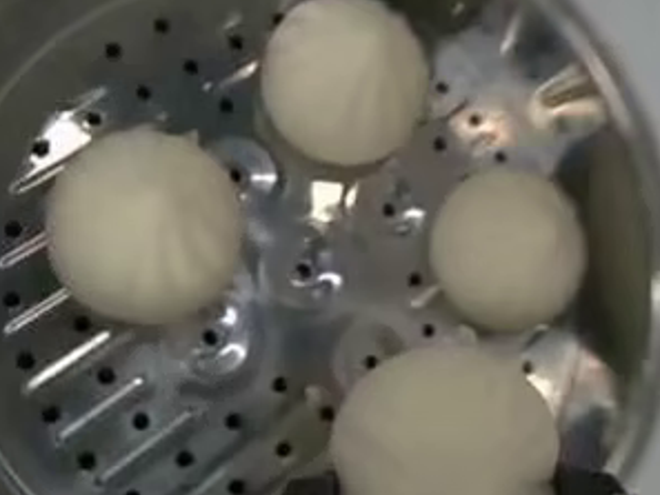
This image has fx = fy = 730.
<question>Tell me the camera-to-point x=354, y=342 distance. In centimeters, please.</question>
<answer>Estimated at 32.7 cm.</answer>
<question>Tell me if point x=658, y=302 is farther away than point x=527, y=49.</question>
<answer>no</answer>
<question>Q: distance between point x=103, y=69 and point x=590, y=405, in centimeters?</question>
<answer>About 25.6 cm.</answer>
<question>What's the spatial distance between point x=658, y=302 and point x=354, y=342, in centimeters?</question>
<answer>About 13.3 cm apart.</answer>
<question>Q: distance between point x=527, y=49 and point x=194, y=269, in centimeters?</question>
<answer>The distance is about 18.3 cm.</answer>
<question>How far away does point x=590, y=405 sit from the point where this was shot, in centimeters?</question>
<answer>Around 30.4 cm.</answer>
